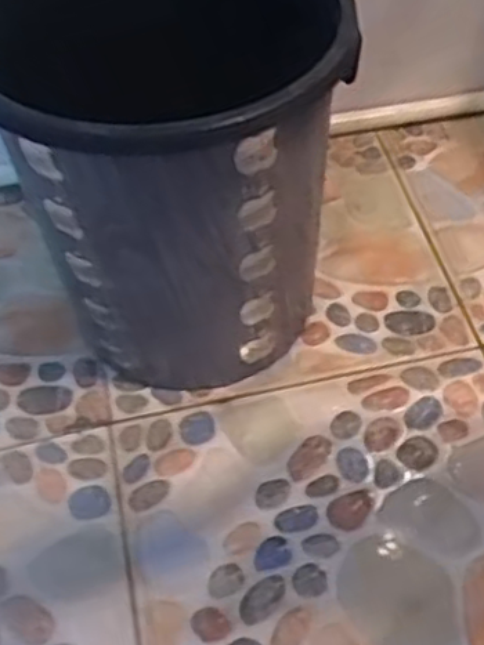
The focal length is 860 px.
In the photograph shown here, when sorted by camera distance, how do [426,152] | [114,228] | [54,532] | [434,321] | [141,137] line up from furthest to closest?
[426,152]
[434,321]
[54,532]
[114,228]
[141,137]

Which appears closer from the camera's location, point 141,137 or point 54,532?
point 141,137

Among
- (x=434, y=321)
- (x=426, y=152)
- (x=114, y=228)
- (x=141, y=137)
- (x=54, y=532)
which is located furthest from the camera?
(x=426, y=152)

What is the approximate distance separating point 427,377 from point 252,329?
0.490ft

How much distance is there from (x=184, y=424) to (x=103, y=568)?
0.405 feet

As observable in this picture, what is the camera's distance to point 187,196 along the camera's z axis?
1.670 ft

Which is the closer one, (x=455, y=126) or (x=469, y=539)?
(x=469, y=539)

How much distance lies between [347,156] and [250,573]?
44.3 centimetres

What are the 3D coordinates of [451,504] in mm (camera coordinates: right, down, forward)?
(150, 131, 605)

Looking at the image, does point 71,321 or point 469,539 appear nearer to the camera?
point 469,539

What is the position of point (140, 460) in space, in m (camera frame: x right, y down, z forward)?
(-0.074, 0.101, 0.639)

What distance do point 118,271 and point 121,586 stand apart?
208 millimetres

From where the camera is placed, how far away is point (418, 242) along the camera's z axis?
0.771 meters

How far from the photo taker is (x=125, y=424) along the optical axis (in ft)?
2.182

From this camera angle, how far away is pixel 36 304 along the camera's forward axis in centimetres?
75.2

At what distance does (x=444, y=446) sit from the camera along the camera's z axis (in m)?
0.633

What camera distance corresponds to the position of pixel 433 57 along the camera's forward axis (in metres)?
0.867

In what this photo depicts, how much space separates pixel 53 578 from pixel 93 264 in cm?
21.1

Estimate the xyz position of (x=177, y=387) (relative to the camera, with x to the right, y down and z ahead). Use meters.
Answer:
(-0.049, 0.051, 0.680)

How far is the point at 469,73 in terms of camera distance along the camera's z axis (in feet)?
2.886

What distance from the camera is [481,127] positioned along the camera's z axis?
2.873ft

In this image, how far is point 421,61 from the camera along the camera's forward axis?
2.853 feet

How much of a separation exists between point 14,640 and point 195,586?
11.7cm
